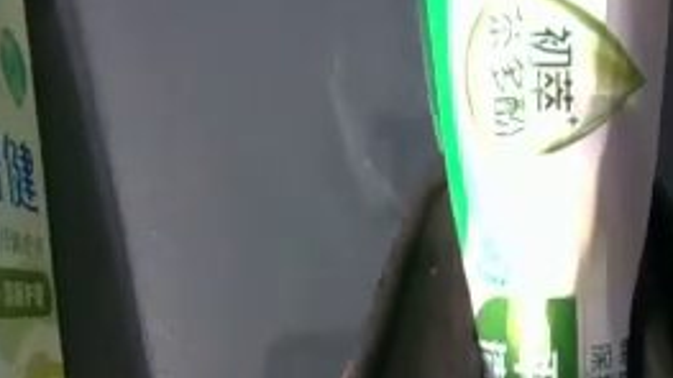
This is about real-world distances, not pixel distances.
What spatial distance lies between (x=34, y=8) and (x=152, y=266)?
0.178ft

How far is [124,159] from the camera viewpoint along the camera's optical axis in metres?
0.164

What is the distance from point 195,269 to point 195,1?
5.1 cm

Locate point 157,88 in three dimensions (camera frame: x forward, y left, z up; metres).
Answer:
(0.165, 0.033, 0.019)

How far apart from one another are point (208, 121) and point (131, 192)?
0.019 metres

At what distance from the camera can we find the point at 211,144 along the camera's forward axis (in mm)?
163

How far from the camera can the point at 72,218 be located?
164 millimetres

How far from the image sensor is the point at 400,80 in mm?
167

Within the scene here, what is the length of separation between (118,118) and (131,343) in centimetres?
4.2

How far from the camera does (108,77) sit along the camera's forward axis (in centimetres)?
16.6

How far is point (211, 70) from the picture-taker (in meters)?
0.165

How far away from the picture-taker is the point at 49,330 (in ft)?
0.497

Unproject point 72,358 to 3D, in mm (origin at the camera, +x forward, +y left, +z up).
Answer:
(161, 47, -31)

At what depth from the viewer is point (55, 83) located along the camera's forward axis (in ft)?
0.550

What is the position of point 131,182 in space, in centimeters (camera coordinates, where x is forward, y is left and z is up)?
(16.3, 3.7, 0.1)

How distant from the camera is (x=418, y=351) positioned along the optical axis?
91 millimetres

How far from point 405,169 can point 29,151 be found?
0.067 meters
